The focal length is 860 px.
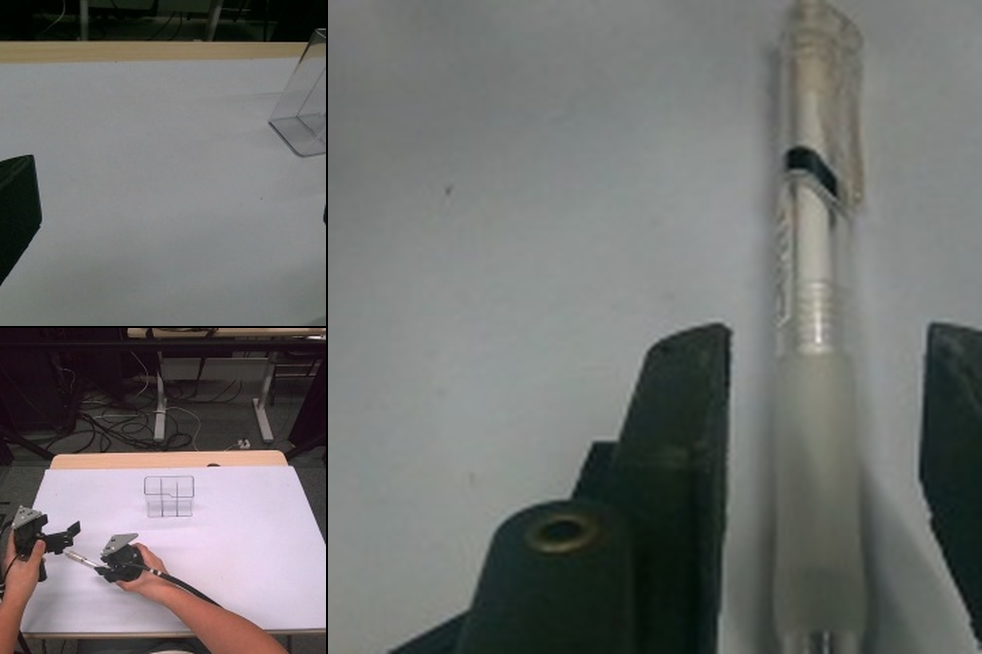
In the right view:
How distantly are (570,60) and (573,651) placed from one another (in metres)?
0.147

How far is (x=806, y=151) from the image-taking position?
0.488ft

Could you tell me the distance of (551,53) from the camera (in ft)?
0.606

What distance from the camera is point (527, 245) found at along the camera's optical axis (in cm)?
15.4

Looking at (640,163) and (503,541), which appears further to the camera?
(640,163)

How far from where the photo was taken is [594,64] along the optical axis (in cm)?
18.1

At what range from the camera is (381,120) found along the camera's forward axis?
179 millimetres

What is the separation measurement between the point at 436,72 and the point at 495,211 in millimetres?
44

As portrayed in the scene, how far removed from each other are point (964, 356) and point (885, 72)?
97mm

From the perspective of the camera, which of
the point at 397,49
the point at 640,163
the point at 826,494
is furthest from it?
the point at 397,49

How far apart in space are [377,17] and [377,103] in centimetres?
3.0

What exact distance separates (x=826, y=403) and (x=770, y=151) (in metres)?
0.059

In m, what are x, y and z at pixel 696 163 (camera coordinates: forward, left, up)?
(0.160, -0.008, 0.030)

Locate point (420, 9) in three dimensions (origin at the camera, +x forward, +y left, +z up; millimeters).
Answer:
(200, 52, 71)

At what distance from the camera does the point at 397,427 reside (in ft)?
0.447

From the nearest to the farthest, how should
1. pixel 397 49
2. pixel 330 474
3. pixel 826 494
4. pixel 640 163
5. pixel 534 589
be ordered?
pixel 534 589, pixel 826 494, pixel 330 474, pixel 640 163, pixel 397 49

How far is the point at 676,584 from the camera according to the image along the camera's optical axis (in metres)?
0.072

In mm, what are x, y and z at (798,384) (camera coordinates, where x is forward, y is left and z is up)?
(122, -21, -8)

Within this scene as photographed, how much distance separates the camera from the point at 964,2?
0.178m

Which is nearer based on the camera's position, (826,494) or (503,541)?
(503,541)

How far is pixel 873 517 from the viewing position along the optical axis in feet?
0.381

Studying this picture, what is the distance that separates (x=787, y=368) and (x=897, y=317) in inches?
0.90
